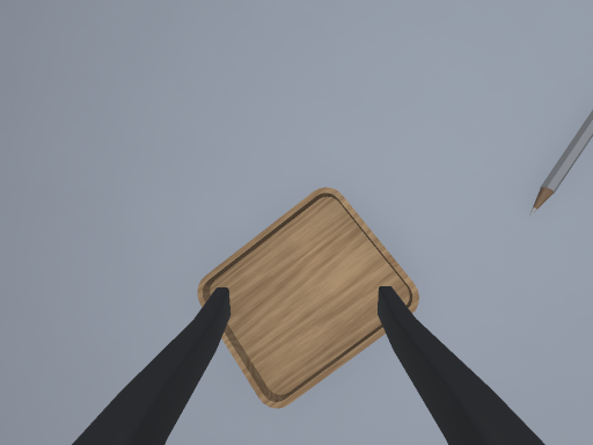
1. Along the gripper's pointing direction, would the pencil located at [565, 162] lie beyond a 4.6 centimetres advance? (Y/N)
Y
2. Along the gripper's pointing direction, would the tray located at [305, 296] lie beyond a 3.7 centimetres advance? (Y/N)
Y
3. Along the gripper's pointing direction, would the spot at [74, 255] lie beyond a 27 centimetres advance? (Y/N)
N
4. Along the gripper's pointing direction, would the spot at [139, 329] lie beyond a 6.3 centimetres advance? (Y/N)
Y
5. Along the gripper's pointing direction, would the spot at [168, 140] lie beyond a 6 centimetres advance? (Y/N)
Y
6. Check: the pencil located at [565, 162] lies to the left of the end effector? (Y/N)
N
